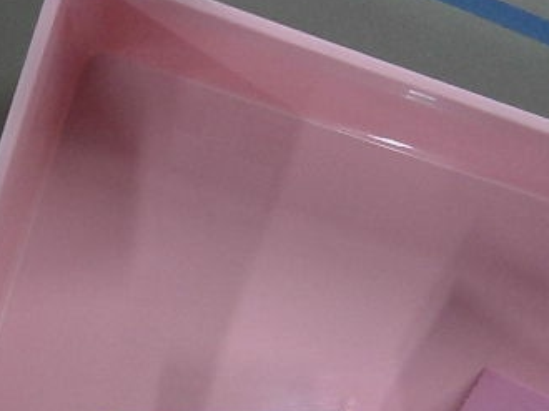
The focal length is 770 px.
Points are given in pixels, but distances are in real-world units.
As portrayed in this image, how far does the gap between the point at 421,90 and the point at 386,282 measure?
12.3 centimetres

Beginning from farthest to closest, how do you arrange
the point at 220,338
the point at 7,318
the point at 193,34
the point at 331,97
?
the point at 220,338, the point at 7,318, the point at 331,97, the point at 193,34

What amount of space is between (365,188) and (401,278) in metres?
0.042

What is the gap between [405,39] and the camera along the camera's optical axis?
0.338m

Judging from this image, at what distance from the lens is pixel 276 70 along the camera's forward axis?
26.3 centimetres

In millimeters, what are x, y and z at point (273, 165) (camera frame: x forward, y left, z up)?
(325, 0, 17)

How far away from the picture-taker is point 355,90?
262mm

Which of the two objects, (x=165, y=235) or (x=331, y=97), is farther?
(x=165, y=235)

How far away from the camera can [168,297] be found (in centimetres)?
31.9

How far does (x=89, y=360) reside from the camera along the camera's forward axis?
0.313m

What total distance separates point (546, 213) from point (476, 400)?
0.086m

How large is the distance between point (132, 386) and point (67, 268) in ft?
0.183

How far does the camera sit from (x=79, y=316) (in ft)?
1.019

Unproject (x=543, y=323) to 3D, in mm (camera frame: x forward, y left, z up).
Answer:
(359, -117, -51)

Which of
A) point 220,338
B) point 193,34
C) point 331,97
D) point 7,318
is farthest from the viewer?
point 220,338

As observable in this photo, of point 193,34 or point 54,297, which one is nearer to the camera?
point 193,34

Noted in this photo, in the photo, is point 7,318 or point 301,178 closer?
point 7,318

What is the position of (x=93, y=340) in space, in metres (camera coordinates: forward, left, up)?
(0.313, 0.074, -0.055)

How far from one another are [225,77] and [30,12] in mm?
84

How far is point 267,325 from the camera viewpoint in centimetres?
33.0

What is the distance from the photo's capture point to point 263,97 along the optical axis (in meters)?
0.313

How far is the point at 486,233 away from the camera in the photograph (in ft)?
1.147

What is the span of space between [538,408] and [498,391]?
26 mm
